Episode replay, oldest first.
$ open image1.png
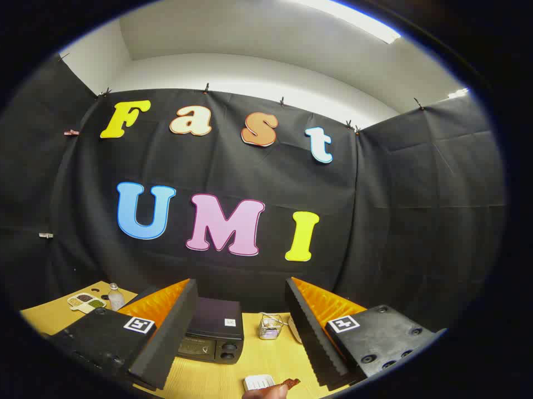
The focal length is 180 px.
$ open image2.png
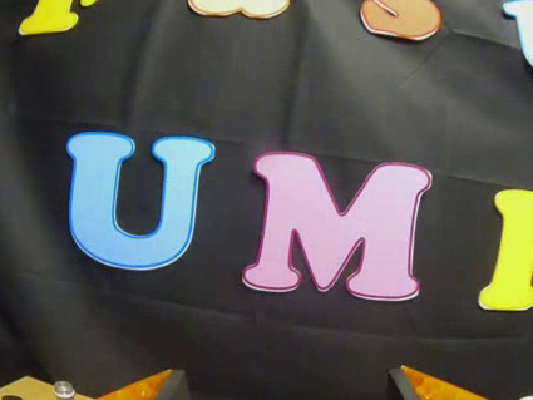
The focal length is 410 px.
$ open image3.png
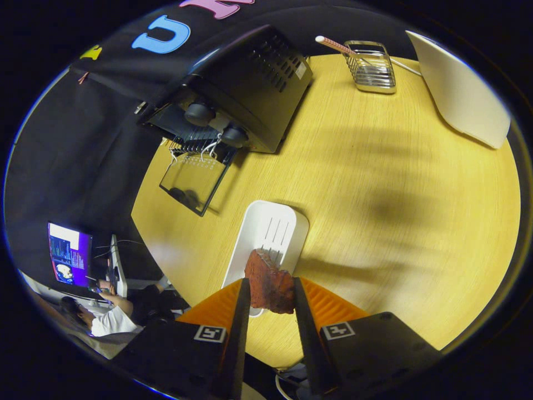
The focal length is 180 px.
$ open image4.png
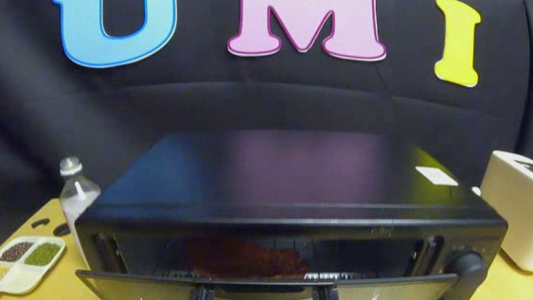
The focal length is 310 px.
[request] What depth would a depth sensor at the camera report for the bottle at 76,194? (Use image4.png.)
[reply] 336 millimetres.
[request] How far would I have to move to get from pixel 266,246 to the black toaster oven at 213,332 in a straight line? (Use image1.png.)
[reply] 586 millimetres.
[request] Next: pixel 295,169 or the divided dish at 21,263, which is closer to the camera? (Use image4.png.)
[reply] Pixel 295,169.
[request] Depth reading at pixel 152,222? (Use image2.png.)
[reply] 809 millimetres.
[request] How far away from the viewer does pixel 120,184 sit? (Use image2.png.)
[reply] 820 millimetres.
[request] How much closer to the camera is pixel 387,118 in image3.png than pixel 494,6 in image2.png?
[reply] 641 millimetres.
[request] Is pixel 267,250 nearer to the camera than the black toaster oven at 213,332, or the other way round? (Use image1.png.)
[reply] The black toaster oven at 213,332.
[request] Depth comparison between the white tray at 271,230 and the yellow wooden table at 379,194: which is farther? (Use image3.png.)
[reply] The white tray.
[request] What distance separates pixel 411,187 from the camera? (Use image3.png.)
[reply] 172 millimetres.
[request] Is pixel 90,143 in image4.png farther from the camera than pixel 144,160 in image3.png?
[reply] No.
